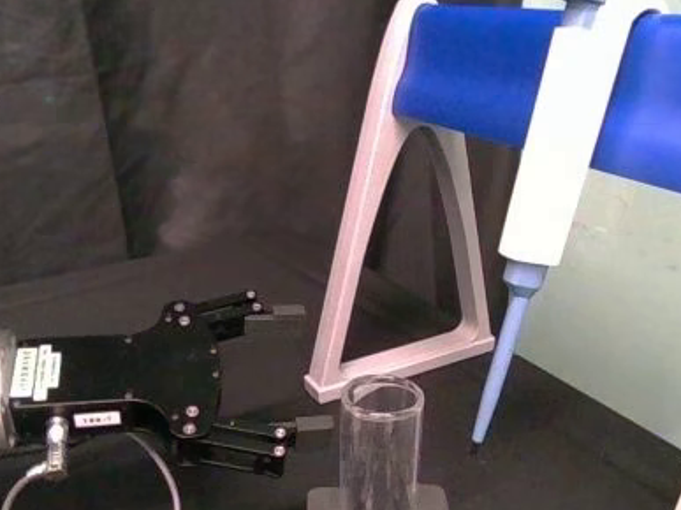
(1) Estimate how far from the lens the surface at (507, 109) is.
Solution: 37 cm
(2) How far does the camera sit from the surface at (261, 208)?
Solution: 82 cm
(3) What distance separates the surface at (507, 109) from the surface at (64, 329)?
Solution: 44 cm
(4) What distance separates the surface at (298, 162) from the camera?
Solution: 81 cm
(5) For this image, determine the depth of the surface at (64, 329).
Solution: 61 cm
(6) distance camera the surface at (433, 65)
Solution: 43 cm
(7) I'd like the distance from the camera to the surface at (563, 125).
Solution: 30 cm
(8) How far away does the surface at (80, 377) sit from the point where this was shot?
Solution: 32 cm
